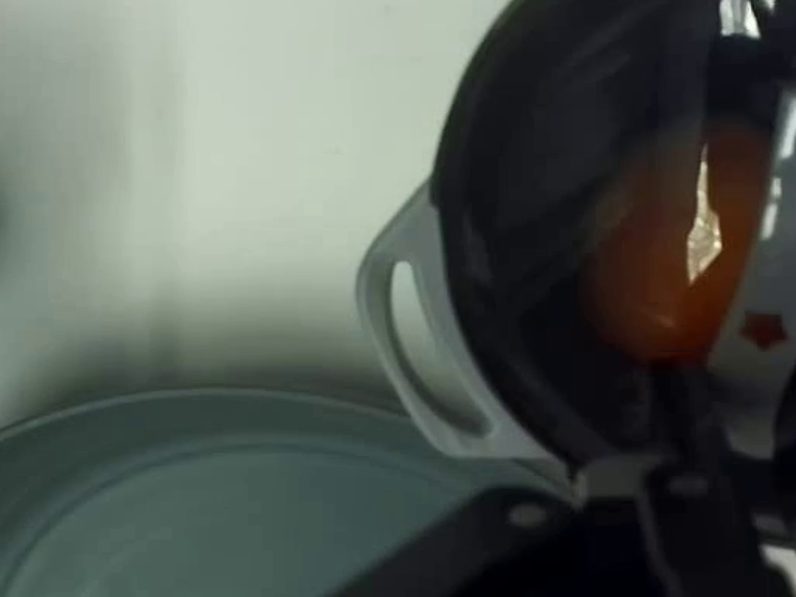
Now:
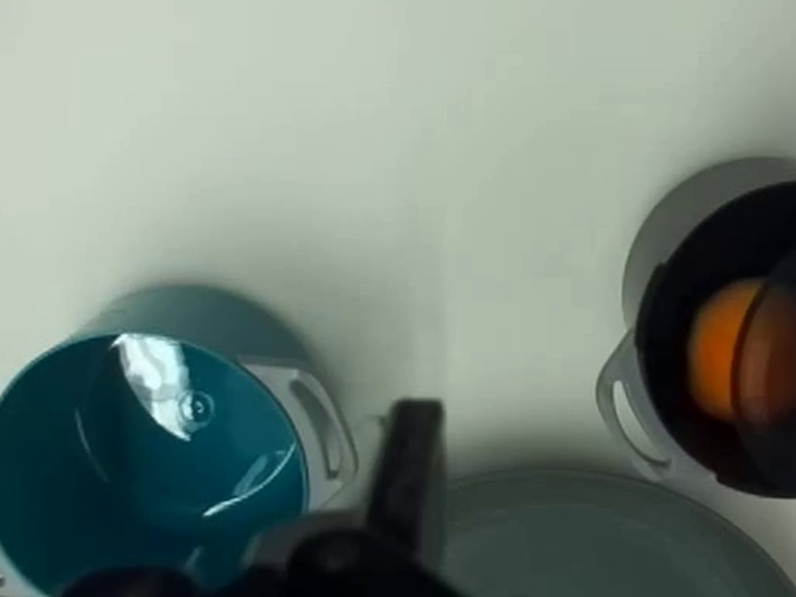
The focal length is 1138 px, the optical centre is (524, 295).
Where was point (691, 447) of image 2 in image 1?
[526, 409]
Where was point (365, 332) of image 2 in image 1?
[40, 116]
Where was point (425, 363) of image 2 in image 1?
[145, 187]
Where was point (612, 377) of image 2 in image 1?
[393, 253]
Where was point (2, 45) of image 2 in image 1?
out of view
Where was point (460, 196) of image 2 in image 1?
out of view
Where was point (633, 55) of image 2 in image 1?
out of view
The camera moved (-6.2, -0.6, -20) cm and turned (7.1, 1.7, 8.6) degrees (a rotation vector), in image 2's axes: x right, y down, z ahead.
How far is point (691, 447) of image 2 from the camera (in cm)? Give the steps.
In image 1: (526, 409)
Lens distortion: small
Corrected for the turn = (526, 409) rotated by (-7.1, -1.7, -8.6) degrees = (520, 554)
Parallax in x = 520 - 691 = -171 px
Pixels from centre = 520 - 524 = -4 px
Depth = (focal length * move right - pixels from centre * move ahead) / parallax = (1138 * (-6.2) - (-4) * (-20)) / (-171) = (-7055.6 - 80) / (-171) = -7135.6 / (-171) = 41.7 cm
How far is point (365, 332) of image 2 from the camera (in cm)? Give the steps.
In image 1: (40, 116)
Lens distortion: small
Corrected for the turn = (40, 116) rotated by (-7.1, -1.7, -8.6) degrees = (-7, 334)
Parallax in x = -7 - 365 = -372 px
Pixels from centre = -7 - 524 = -531 px
Depth = (focal length * move right - pixels from centre * move ahead) / parallax = (1138 * (-6.2) - (-531) * (-20)) / (-372) = (-7055.6 - 10620) / (-372) = -17675.6 / (-372) = 47.5 cm
